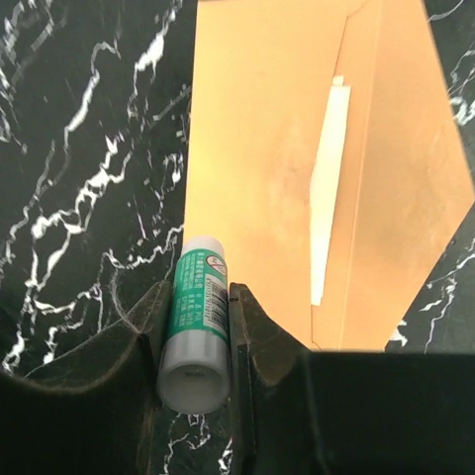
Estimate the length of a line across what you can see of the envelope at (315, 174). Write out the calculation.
True size ≈ 16.5 cm
Opposite edges: (187, 174), (469, 174)
Apparent size = 469 - 187 = 282 px
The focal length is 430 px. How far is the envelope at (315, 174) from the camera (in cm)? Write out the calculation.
Depth = focal length · true size / apparent size = 430 · 16.5 / 282 = 25.2 cm
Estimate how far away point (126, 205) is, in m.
0.31
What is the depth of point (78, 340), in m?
0.34
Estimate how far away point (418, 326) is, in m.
0.24
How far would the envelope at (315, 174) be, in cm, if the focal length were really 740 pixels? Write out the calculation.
Depth = focal length · true size / apparent size = 740 · 16.5 / 282 = 43.3 cm
